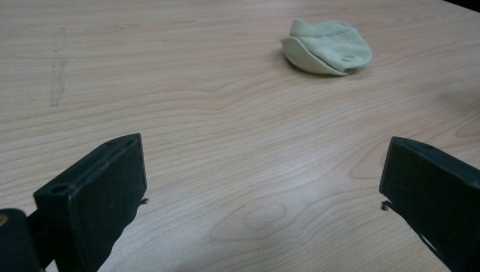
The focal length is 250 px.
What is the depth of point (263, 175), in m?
0.155
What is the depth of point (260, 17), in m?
0.365
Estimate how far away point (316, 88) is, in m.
0.233
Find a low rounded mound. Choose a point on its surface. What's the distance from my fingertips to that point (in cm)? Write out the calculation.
Where the fingertips would meet: at (261, 152), depth ~ 11.4 cm
Low rounded mound: at (327, 47), depth ~ 27.3 cm
Forward = object depth - fingertip depth = 27.3 - 11.4 = 15.9 cm
Right of the fingertips ~ 8.8 cm
Down from the fingertips ~ -10.7 cm
Total distance = sqrt(forward**2 + right**2 + down**2) = sqrt(15.9**2 + 8.8**2 + (-10.7)**2) = 21.1 cm
